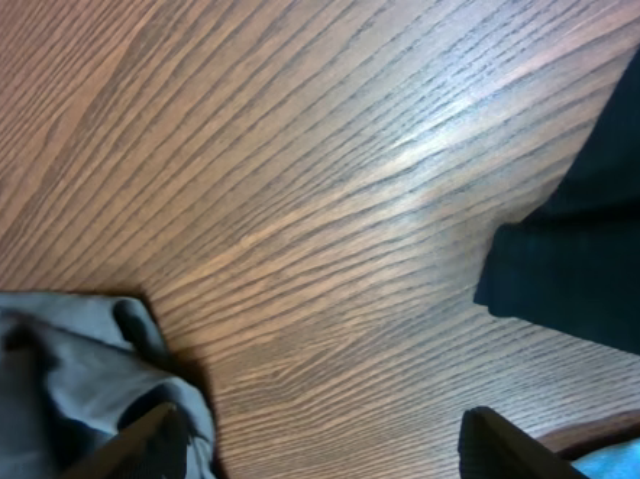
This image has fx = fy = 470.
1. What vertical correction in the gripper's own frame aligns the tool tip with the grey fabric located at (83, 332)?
104 mm down
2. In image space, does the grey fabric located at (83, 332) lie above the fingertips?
yep
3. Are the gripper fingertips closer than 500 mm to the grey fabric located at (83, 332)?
yep
